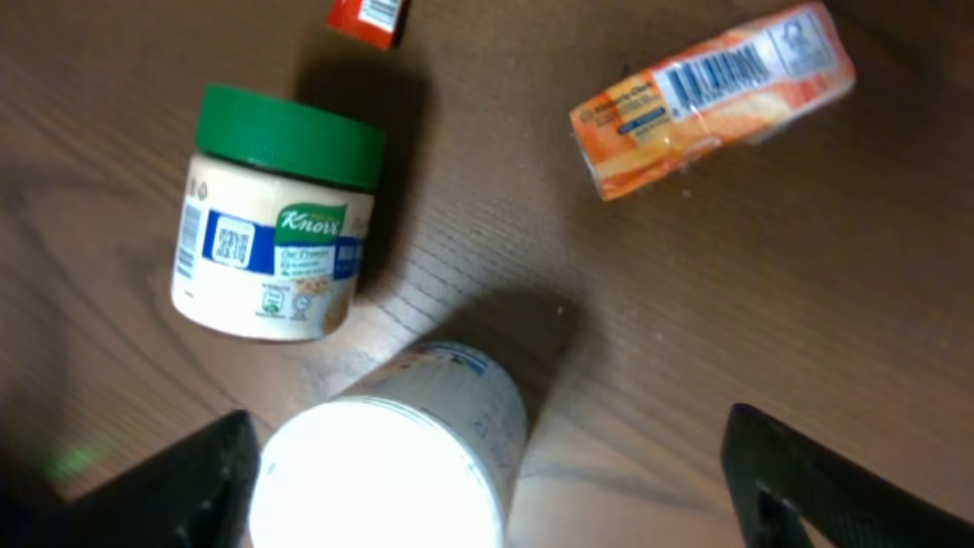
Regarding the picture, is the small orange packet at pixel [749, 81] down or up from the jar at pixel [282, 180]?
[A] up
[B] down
[A] up
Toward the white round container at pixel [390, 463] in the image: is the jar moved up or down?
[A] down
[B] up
[A] down
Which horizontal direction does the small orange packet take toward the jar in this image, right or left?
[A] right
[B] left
[B] left
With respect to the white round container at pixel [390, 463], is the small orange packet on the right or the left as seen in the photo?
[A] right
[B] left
[A] right
